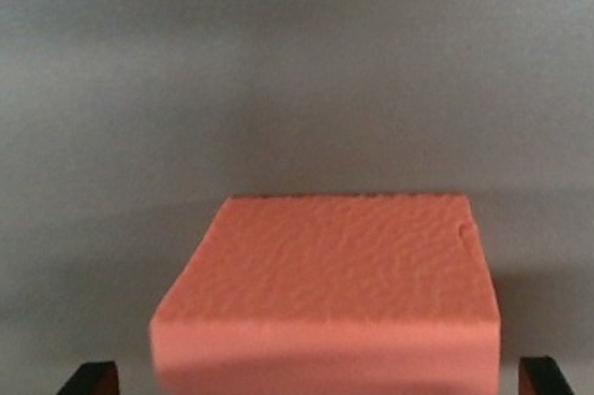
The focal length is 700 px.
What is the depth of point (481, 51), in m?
0.16
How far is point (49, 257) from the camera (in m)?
0.18
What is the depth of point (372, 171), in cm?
17.0
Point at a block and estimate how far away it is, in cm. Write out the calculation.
Position in the image: (323, 334)
Endpoints: (157, 373), (497, 373)
Size in pixels = 497 - 157 = 340 px
True size ≈ 6.1 cm
Distance = focal length · true size / size in pixels = 700 · 6.1 / 340 = 12.6 cm
